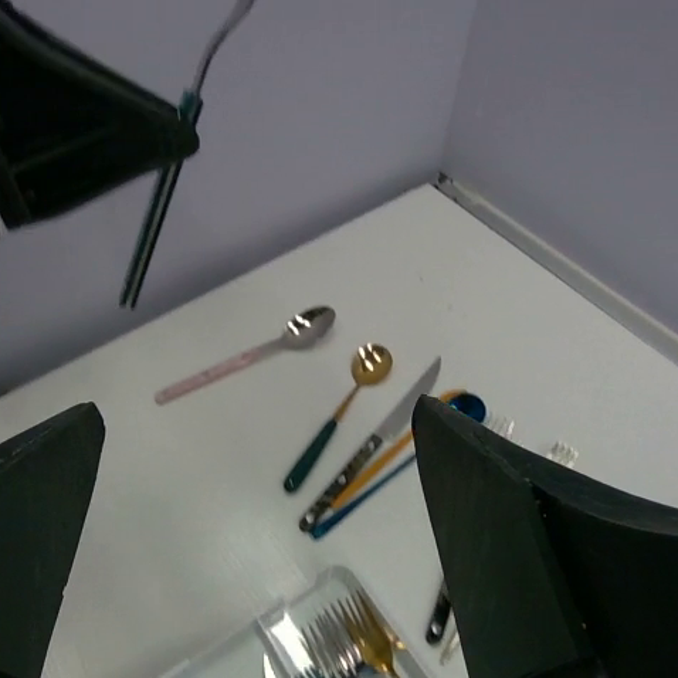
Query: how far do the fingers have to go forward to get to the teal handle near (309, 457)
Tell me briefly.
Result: 7 inches more.
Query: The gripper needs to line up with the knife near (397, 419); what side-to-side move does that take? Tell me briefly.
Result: It's 5 inches to the right.
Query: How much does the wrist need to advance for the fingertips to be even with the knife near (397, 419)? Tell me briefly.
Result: 8 inches from the fingertips.
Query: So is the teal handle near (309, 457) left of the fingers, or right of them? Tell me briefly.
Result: Looks like right.
